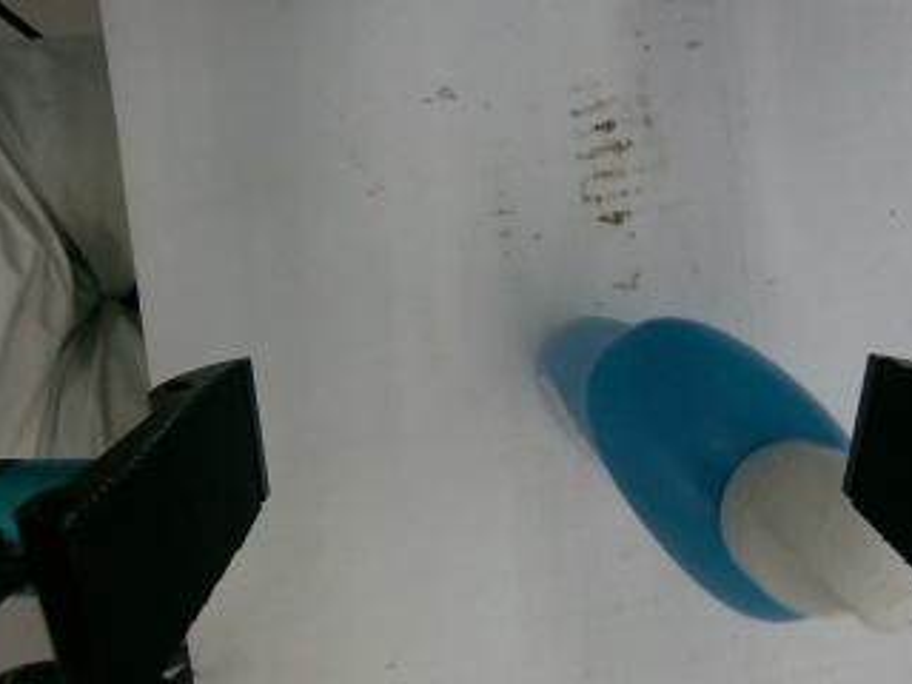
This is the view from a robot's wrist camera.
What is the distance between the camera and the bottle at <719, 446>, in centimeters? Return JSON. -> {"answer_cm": 14.0}
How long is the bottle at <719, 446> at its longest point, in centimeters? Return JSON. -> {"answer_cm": 8.1}
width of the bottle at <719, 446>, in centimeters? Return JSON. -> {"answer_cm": 5.0}
